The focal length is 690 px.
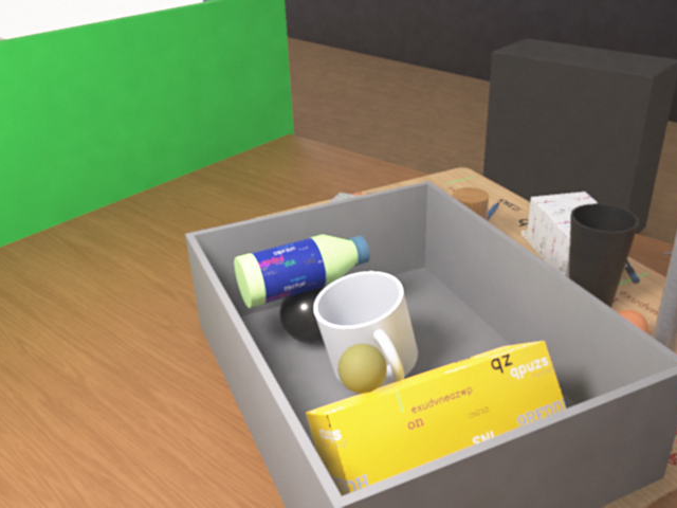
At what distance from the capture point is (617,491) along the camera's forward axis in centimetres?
55.4

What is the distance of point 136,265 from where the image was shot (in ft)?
3.056

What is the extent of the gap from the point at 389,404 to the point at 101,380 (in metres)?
0.345

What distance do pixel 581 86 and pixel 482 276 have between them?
170.7 centimetres

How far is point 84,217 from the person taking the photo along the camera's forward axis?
41.87 inches

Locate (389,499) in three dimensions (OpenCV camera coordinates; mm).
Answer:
(33, 155, 436)

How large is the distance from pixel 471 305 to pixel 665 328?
224 mm

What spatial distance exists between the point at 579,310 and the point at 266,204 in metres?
0.583

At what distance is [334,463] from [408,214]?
1.254 feet

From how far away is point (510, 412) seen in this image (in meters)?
0.563

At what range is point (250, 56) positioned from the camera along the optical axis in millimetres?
1225

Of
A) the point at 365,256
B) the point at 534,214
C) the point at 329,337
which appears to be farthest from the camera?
the point at 534,214

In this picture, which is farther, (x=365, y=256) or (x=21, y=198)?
(x=21, y=198)

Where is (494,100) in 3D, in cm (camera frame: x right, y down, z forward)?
(56.4, -55.6, 247.2)

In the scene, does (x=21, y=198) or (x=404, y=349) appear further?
(x=21, y=198)

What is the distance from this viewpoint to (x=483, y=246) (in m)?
0.745

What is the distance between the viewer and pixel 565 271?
836 mm

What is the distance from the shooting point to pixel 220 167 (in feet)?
4.000

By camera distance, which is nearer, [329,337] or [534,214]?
[329,337]

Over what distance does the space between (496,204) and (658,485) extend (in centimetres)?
53.1

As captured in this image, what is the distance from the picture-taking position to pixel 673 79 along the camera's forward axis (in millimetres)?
2238

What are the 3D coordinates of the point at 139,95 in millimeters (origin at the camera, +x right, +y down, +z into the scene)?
(-309, -246, 1082)

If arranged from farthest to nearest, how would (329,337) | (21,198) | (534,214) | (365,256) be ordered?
(21,198), (534,214), (365,256), (329,337)
